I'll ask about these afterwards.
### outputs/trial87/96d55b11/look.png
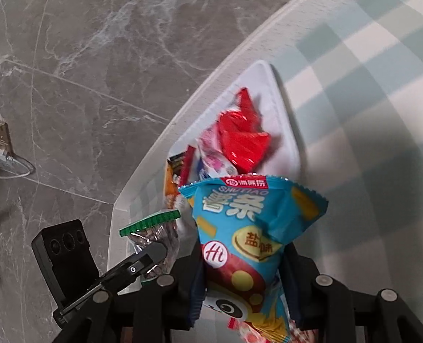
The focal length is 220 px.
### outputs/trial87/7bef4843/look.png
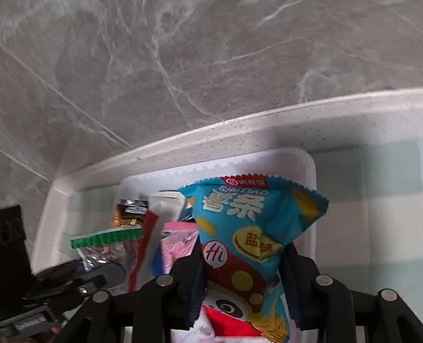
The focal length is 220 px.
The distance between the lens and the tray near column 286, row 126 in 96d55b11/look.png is 19.8 cm.
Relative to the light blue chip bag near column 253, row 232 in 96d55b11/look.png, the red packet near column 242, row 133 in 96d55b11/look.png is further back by 14.3 cm.
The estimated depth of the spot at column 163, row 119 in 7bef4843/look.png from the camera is 21.7 cm.
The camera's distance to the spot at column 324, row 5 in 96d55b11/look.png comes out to 19.6 cm.
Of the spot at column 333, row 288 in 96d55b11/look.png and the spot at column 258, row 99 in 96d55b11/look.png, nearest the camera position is the spot at column 333, row 288 in 96d55b11/look.png.
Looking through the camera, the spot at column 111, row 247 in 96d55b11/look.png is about 65.2 cm away.
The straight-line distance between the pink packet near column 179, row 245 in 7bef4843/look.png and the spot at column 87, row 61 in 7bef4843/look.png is 17.5 cm.
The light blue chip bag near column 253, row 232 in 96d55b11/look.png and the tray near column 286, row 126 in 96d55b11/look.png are 14.1 cm apart.
